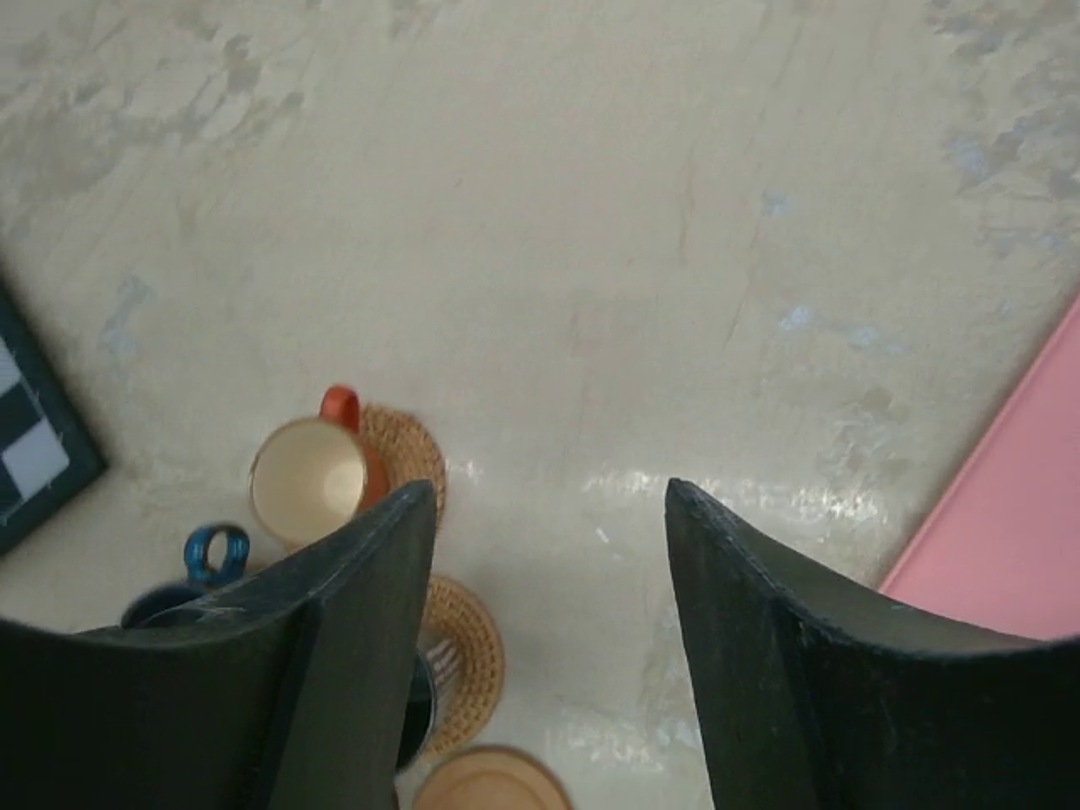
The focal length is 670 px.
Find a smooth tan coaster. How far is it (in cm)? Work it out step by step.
Pixel: (485, 777)
Edges: (429, 778), (556, 778)
Size in pixels = 556 - 429 = 127 px
Physical size ≈ 6.8 cm
Depth = focal length * physical size / size in pixels = 670 * 6.8 / 127 = 35.9 cm
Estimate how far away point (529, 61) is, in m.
0.428
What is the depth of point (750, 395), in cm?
36.6
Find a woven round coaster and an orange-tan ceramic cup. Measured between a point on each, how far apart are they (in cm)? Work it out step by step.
Woven round coaster: at (456, 615), depth ≈ 36.2 cm
Orange-tan ceramic cup: at (316, 473), depth ≈ 33.2 cm
Offset across the image ≈ 10.4 cm
Depth offset = 36.2 - 33.2 = 3.0 cm
Straight-line distance = sqrt(offset across the image^2 + depth offset^2) = sqrt(10.4^2 + 3.0^2) = 10.8 cm
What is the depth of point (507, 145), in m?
0.419
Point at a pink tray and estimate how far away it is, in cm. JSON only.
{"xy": [991, 561], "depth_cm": 32.8}
